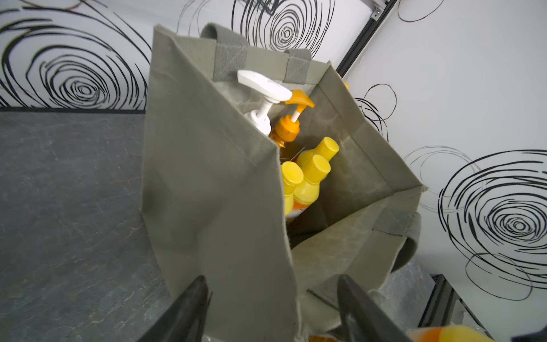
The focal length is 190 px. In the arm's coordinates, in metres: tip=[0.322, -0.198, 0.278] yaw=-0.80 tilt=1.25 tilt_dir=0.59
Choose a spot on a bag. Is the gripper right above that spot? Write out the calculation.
Bag: pixel (213, 151)
Spot straight below the gripper: (186, 331)
Error right in the image: about -0.042 m, ignoring height (the point only appears right of the landing spot because of the viewpoint)
Error up in the image: about 0.089 m
Image right, in the arm's axes = (cos(yaw), sin(yaw)) = (cos(-0.80), sin(-0.80)) = (0.697, -0.717)
Image up, in the arm's axes = (-sin(yaw), cos(yaw)) = (0.717, 0.697)
Move = error right * image right + error up * image up = -0.042 * (0.697, -0.717) + 0.089 * (0.717, 0.697) = (0.035, 0.092) m
Goal = tip + move = (0.322, -0.198) + (0.035, 0.092) = (0.357, -0.106) m
Distance to move = sqrt(0.035^2 + 0.092^2) = 0.098 m
Lined up (within 0.02 m)? 0.098 >= 0.02, so no
